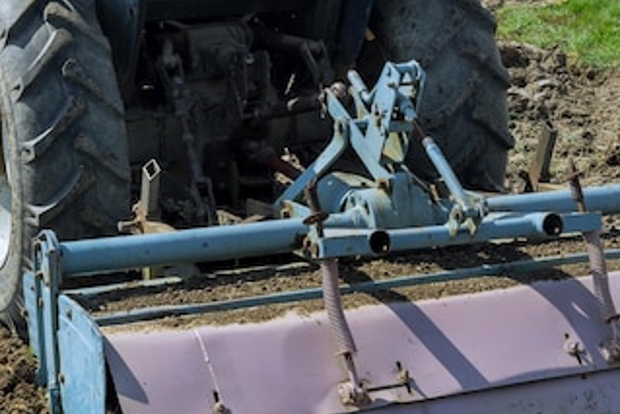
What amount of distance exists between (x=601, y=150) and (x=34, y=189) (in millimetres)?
3864

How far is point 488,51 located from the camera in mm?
6025

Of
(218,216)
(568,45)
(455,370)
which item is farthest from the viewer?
(568,45)

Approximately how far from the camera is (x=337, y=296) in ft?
15.6

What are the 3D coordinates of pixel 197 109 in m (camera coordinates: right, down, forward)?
(-0.42, -0.36, 6.05)

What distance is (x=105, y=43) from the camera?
5.34 m

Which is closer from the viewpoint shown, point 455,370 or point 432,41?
point 455,370

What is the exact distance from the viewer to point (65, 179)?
5.27 metres

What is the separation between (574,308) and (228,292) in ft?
3.60

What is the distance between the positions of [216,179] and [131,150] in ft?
1.17

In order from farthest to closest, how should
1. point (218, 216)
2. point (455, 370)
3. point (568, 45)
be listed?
point (568, 45) > point (218, 216) > point (455, 370)

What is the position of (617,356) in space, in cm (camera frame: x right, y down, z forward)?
(95, 46, 498)

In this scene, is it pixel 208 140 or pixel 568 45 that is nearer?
pixel 208 140

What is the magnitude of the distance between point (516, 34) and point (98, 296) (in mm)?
6837

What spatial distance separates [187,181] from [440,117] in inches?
38.6

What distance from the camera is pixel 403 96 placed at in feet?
16.7

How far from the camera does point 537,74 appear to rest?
9747 mm

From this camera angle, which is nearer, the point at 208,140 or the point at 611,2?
the point at 208,140

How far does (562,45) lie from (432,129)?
4.93 m

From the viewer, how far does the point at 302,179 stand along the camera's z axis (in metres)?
5.46

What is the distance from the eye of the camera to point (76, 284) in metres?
5.61

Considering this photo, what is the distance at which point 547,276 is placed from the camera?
5210mm

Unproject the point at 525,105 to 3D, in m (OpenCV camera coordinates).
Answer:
(1.21, -0.57, 9.07)
